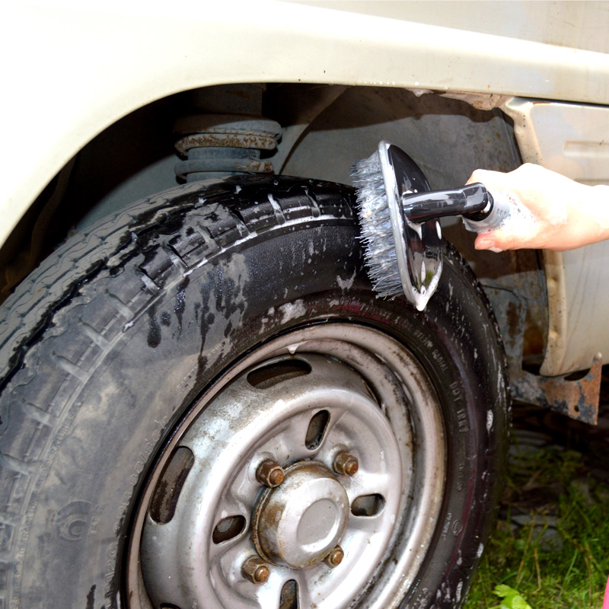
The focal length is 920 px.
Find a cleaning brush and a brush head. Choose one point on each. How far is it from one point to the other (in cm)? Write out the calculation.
Cleaning brush: at (412, 221), depth ≈ 77.9 cm
Brush head: at (377, 226), depth ≈ 81.8 cm
Difference in the image plane ≈ 2.6 cm
Depth difference = 81.8 − 77.9 = 3.9 cm
Distance = √(difference in the image plane² + depth difference²) = √(2.6² + 3.9²) = 4.7 cm
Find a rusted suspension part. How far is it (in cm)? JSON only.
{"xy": [224, 145], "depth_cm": 88.6}
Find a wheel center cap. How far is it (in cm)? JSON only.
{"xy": [301, 516], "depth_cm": 86.6}
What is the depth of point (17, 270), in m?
1.044
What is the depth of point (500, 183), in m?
0.834
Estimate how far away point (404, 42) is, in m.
0.809
